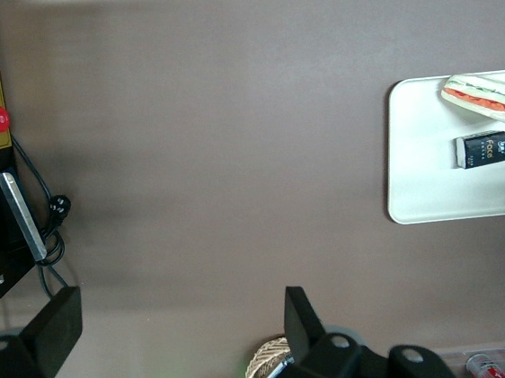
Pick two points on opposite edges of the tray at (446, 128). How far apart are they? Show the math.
Physical span ≈ 25.5 cm
Edge pixels: (446, 76), (446, 219)
Span in pixels = 219 − 76 = 143 px
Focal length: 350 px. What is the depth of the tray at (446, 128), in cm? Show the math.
Depth = focal length × physical span / span in pixels = 350 × 25.5 / 143 = 62.4 cm
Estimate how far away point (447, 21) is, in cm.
56.4
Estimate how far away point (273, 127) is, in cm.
59.5
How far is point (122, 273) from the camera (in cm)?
64.7
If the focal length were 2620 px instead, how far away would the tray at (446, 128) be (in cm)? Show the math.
Depth = focal length × physical span / span in pixels = 2620 × 25.5 / 143 = 467.2 cm
